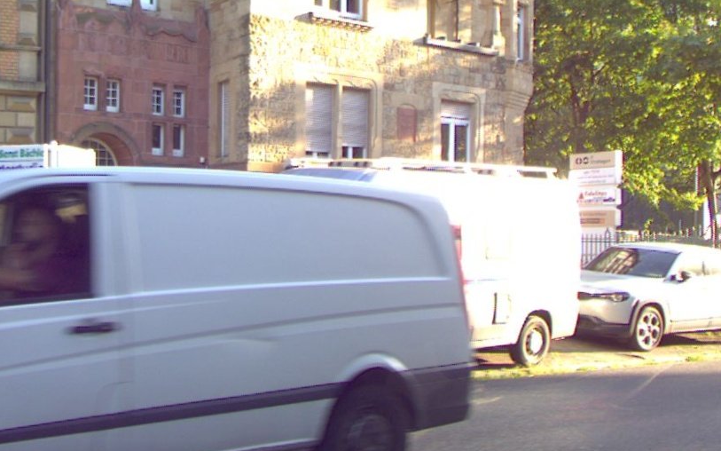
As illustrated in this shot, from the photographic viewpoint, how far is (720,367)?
11762 mm

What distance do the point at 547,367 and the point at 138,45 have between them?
41.6ft

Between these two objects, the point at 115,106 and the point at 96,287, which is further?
the point at 115,106

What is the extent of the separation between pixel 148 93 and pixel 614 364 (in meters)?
12.5

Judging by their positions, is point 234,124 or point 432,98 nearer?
point 234,124

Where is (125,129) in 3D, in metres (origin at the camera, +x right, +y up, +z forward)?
(-5.41, 2.15, 19.57)

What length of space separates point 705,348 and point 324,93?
10452 mm

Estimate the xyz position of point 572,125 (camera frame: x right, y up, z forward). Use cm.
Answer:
(776, 364, 3547)

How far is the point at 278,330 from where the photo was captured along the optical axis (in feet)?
16.2

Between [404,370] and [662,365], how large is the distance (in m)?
7.19

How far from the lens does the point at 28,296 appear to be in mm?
4016

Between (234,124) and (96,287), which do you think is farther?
(234,124)

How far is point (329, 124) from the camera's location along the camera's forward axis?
2161cm

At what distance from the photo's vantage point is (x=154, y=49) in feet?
66.2

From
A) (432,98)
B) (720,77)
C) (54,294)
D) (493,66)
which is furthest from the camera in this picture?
(493,66)

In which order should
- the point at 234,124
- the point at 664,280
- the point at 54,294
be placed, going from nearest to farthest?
the point at 54,294 < the point at 664,280 < the point at 234,124

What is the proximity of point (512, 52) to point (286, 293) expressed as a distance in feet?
80.2

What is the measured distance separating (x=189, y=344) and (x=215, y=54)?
17.1 m

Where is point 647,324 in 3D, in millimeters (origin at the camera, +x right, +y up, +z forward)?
(4321, -1477, 14659)

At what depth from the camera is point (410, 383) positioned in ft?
18.4

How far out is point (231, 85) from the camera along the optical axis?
20.2m

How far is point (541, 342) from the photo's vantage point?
43.9 feet

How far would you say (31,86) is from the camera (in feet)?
60.1
